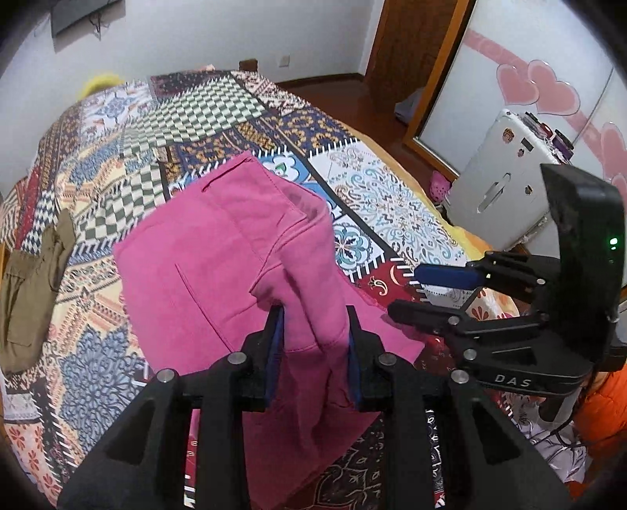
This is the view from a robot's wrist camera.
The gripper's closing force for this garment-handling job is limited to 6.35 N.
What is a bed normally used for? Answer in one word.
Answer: Sleeping
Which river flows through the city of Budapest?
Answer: The Danube
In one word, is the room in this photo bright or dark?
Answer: Bright
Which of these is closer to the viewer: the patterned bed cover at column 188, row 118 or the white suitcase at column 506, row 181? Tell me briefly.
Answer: Should be the patterned bed cover.
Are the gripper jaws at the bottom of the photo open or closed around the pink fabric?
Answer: The jaws are open, with a gap between their two tips.
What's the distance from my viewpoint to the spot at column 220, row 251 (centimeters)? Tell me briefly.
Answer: 16.6 cm.
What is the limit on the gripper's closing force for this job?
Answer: The closing force is limited to 6.35 N.
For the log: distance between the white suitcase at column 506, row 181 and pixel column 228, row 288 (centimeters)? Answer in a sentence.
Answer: It's about 92.1 cm.
